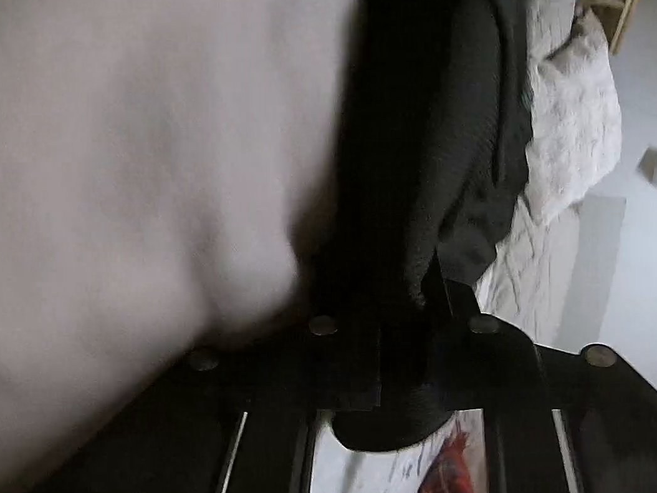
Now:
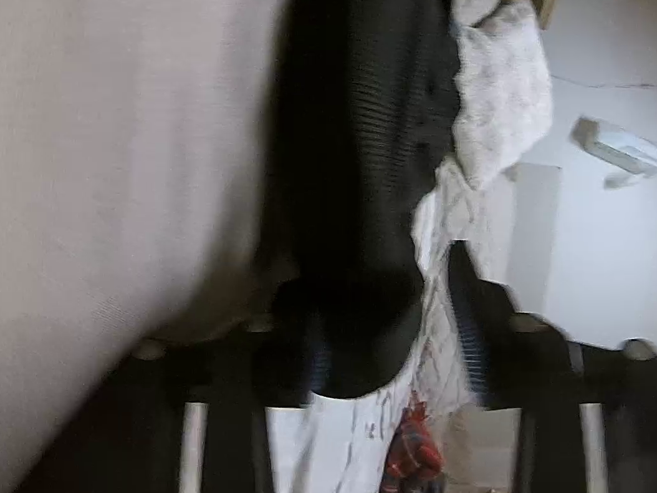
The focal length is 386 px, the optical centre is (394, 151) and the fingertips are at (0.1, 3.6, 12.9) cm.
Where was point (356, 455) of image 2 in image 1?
out of view
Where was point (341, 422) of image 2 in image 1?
[380, 477]
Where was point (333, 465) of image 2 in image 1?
out of view
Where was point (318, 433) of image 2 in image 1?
out of view
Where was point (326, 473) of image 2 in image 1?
out of view
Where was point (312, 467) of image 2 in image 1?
out of view
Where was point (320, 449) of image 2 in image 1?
out of view
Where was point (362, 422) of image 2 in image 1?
[400, 468]
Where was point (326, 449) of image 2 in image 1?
out of view
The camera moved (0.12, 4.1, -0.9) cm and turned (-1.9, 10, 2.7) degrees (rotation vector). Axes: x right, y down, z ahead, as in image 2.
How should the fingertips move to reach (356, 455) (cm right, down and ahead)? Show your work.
In image 1: out of view, so can't triangulate
Estimated depth ~ 26.1 cm
Right of the camera ~ -3.4 cm
Down from the camera ~ 26.8 cm
Offset = (right, down, depth) - fingertips = (-3.4, 26.8, 26.1) - (0.1, 3.6, 12.9) = (-3.5, 23.2, 13.2) cm
Between the fingers? no
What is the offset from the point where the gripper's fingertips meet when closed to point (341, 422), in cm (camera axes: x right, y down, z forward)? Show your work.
In image 1: (380, 477)
Lens distortion: too large to triangulate
Estimated depth ~ 20.6 cm
Right of the camera ~ -3.5 cm
Down from the camera ~ 17.8 cm
Offset = (right, down, depth) - fingertips = (-3.5, 17.8, 20.6) - (0.1, 3.6, 12.9) = (-3.6, 14.2, 7.7) cm
Between the fingers? no
